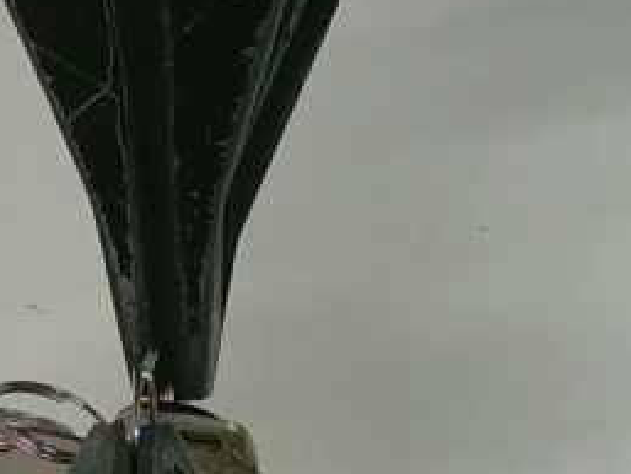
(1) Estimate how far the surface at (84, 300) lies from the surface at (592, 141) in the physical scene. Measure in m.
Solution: That's roughly 0.222 m.
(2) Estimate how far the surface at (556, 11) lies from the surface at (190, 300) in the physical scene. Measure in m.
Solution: That's roughly 0.369 m.
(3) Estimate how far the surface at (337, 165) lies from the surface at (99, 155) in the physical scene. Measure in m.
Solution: That's roughly 0.314 m.
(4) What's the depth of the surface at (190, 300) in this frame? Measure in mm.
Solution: Estimated at 144 mm.
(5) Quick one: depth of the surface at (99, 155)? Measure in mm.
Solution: I'd say 129 mm.
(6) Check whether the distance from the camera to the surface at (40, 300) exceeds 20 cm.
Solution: yes
